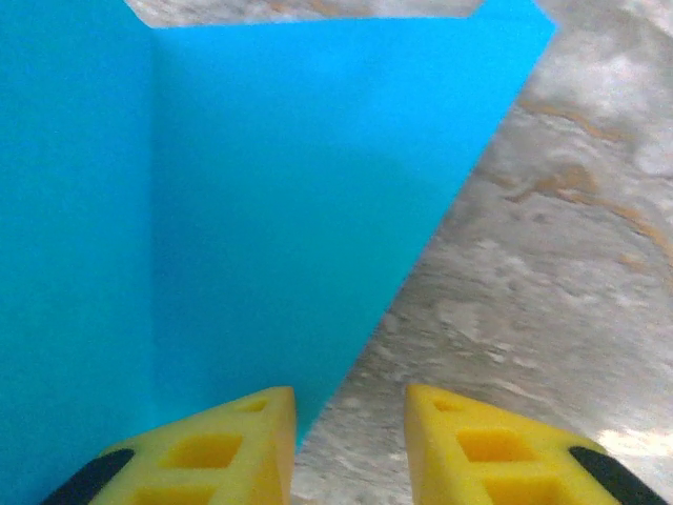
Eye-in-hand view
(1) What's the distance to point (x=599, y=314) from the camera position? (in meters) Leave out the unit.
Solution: 0.08
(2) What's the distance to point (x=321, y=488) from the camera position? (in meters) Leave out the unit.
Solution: 0.11
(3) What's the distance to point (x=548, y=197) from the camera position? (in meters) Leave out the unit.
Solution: 0.08
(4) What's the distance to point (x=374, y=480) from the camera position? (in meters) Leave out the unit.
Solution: 0.10
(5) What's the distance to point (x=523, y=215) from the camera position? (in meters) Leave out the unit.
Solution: 0.08
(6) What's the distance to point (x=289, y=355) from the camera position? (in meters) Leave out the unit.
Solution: 0.09
